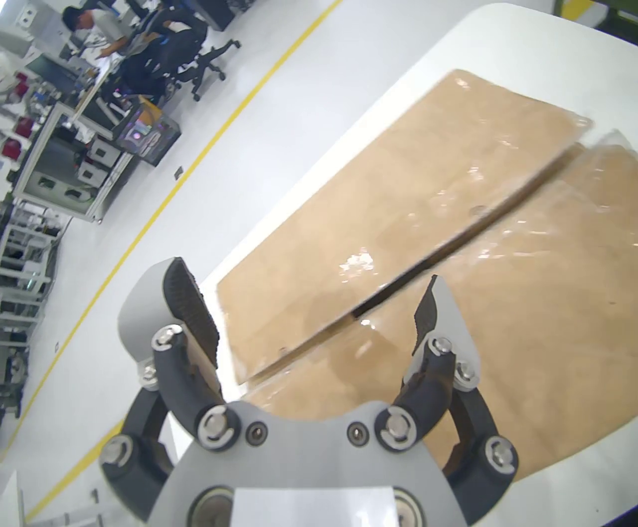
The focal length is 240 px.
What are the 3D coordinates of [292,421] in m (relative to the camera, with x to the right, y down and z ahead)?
(-0.005, 0.040, 0.060)

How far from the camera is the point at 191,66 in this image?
7.362 ft

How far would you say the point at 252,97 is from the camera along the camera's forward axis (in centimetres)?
177.4

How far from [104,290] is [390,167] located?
2.998m

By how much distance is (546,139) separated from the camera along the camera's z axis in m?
0.138

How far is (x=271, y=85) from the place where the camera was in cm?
169.1

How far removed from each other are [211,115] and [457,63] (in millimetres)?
2243

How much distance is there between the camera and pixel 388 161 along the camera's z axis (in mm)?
195

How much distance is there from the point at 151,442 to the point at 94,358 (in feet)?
9.543

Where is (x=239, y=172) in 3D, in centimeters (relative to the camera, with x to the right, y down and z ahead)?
(-49.3, -63.8, 161.6)

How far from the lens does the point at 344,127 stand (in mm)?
1251

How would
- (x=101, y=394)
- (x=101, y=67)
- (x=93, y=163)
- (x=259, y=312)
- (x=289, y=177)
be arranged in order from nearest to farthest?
(x=259, y=312), (x=289, y=177), (x=101, y=394), (x=101, y=67), (x=93, y=163)

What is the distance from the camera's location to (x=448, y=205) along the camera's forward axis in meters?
0.161

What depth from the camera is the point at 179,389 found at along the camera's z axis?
0.065m

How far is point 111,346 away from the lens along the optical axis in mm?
1955

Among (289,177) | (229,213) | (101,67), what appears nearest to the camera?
(289,177)

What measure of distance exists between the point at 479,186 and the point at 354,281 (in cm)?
10.6

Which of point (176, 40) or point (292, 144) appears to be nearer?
point (292, 144)

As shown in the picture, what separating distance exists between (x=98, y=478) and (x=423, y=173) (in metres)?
2.862

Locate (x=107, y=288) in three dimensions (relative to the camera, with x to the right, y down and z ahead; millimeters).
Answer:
(-2013, 223, 2259)

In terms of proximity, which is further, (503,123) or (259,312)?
(259,312)

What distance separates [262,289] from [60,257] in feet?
16.603

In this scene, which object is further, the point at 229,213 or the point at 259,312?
the point at 229,213
